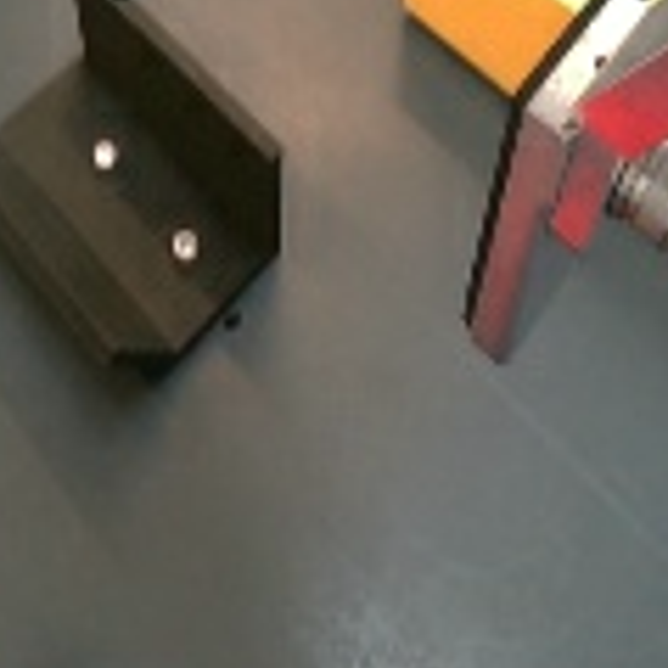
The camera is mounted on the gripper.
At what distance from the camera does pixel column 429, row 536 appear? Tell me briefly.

Around 12.5 inches.

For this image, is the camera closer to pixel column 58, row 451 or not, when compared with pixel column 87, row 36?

Yep.

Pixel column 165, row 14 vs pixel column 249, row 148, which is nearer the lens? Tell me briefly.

Pixel column 249, row 148.

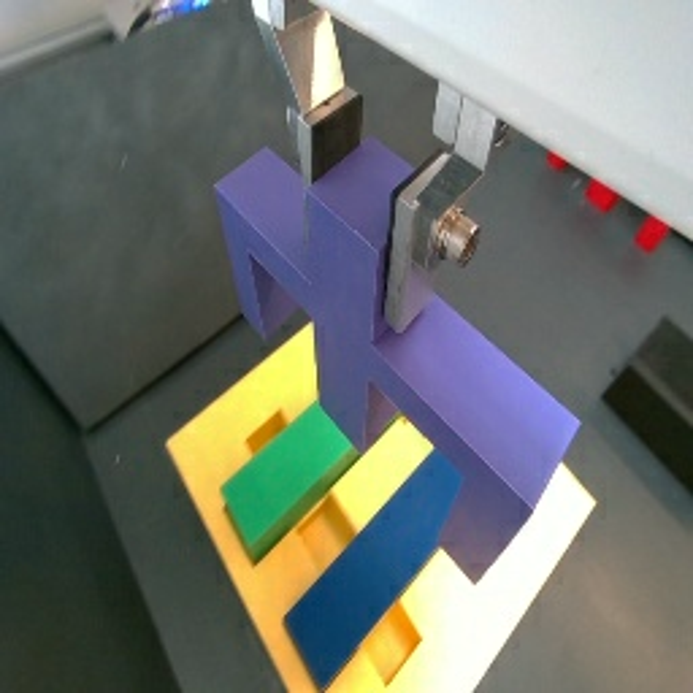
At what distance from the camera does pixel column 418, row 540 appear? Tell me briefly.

Around 10.6 inches.

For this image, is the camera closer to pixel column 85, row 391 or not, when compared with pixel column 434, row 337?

Nope.

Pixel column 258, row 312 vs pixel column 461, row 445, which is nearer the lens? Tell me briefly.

Pixel column 461, row 445.

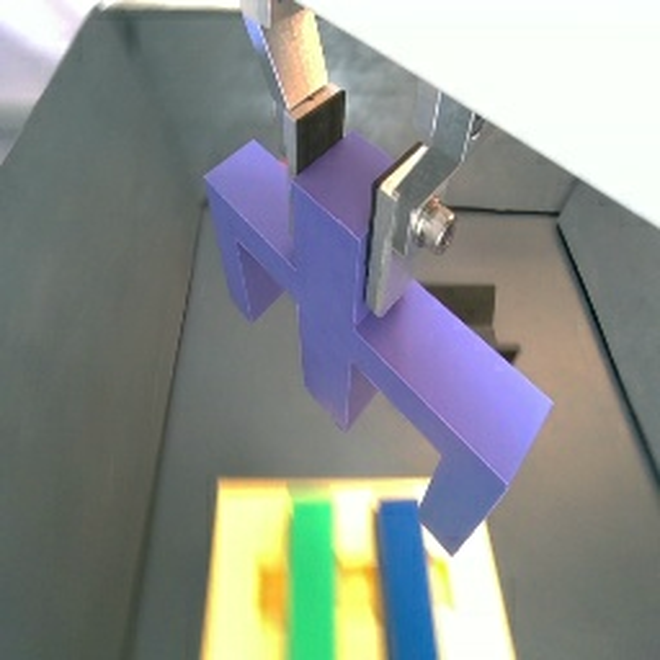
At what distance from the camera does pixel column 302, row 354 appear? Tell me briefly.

Around 8.2 inches.

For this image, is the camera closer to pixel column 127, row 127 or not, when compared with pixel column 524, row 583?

Nope.

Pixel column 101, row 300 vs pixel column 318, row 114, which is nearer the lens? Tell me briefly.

Pixel column 318, row 114.

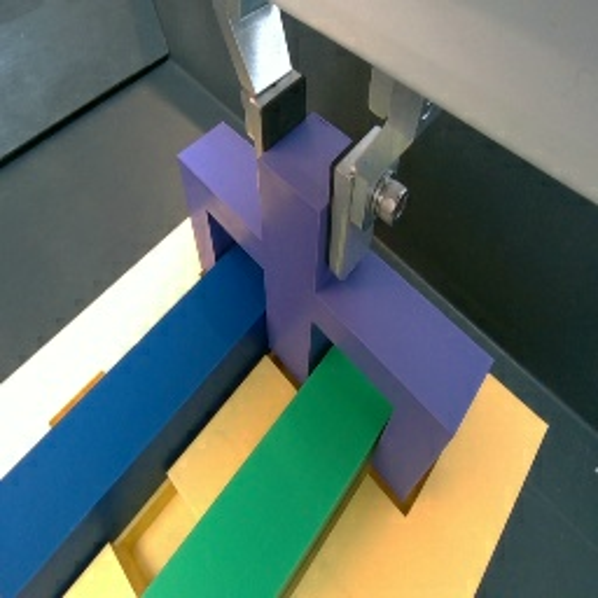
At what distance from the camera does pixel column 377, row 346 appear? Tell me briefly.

Around 5.4 inches.

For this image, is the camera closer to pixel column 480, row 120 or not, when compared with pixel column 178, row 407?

Yep.

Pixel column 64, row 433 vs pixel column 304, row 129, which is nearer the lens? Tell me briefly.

Pixel column 304, row 129.

